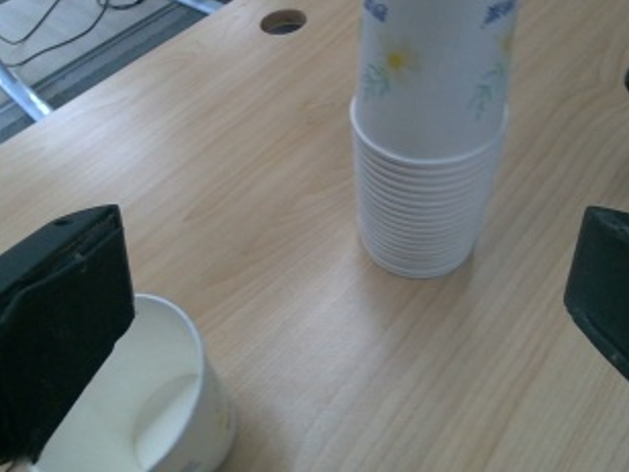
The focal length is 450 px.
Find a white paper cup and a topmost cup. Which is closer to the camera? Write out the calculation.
White paper cup: pixel (150, 419), depth ≈ 23.6 cm
Topmost cup: pixel (436, 37), depth ≈ 15.1 cm
Compare the depths: 15.1 < 23.6
Closer: topmost cup
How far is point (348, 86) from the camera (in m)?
0.382
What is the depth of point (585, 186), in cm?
29.2
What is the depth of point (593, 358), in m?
0.227
